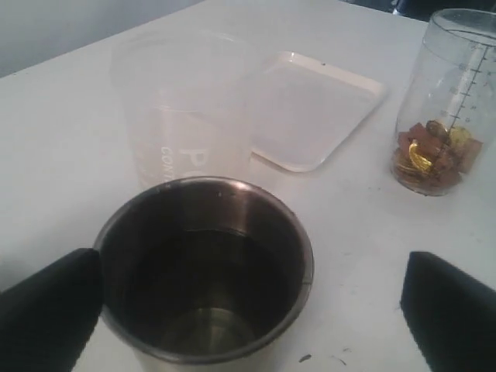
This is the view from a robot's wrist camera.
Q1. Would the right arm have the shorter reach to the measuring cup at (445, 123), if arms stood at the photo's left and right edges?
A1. yes

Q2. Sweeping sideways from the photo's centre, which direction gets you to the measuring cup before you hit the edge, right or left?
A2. right

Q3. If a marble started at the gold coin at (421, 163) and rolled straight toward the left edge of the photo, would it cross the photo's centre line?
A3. yes

